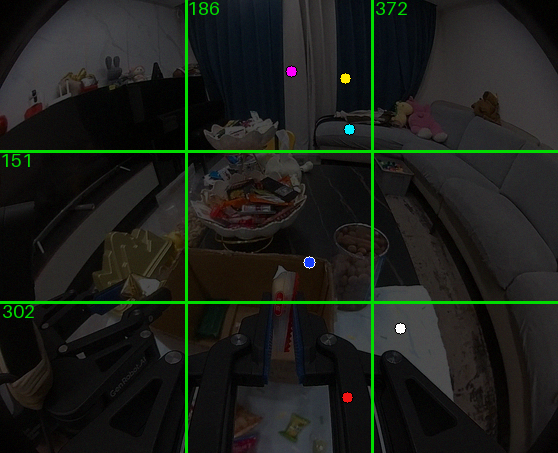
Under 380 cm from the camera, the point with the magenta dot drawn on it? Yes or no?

yes

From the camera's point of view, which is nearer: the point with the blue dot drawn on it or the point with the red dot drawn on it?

the point with the red dot drawn on it

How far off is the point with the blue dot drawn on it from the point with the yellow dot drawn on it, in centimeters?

approximately 248 cm

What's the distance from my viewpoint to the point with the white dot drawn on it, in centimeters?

approximately 34 cm

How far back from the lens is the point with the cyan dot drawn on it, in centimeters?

approximately 157 cm

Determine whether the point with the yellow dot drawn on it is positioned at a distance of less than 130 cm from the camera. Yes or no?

no

